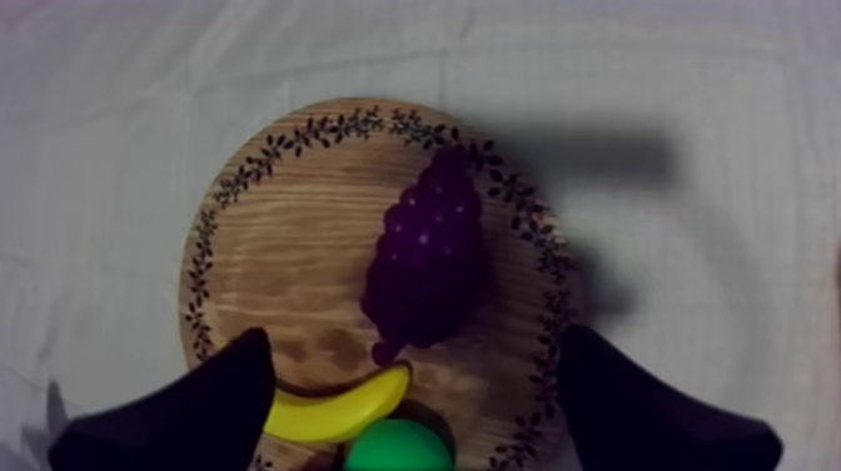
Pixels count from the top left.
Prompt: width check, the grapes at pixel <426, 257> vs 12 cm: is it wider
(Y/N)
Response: N

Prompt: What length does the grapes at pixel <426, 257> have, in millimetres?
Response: About 113 mm

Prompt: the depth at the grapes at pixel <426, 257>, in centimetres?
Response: About 25.7 cm

